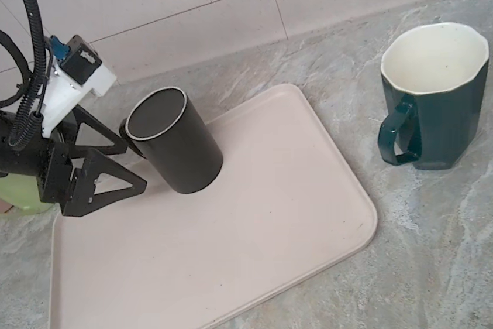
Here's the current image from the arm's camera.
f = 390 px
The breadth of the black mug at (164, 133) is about 7.5 centimeters.
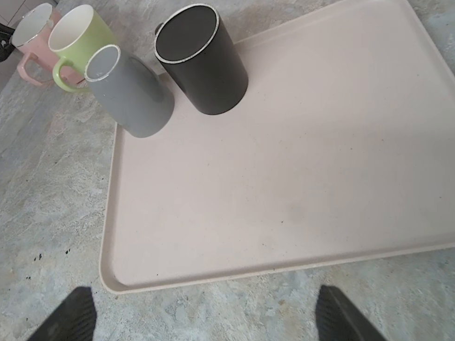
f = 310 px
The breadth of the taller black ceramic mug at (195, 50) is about 7.5 centimeters.
